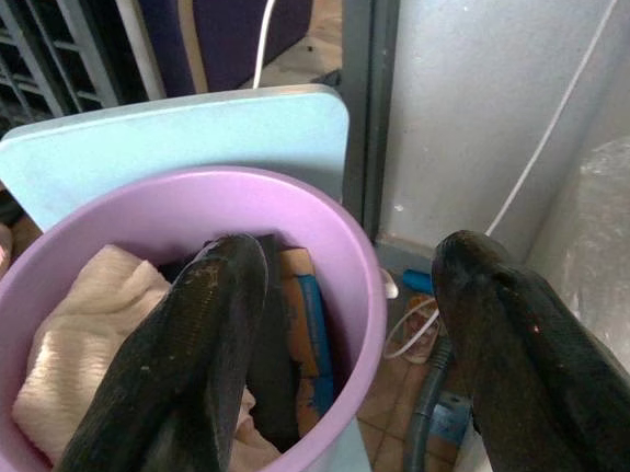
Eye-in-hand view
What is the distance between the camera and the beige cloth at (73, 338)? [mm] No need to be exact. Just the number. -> 350
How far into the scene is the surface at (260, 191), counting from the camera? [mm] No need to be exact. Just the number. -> 457
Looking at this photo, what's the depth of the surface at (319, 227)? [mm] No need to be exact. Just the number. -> 439
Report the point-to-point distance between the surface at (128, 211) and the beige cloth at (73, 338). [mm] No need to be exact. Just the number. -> 147
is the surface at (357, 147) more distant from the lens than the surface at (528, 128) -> Yes.
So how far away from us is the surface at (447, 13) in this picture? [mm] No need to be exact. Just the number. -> 678
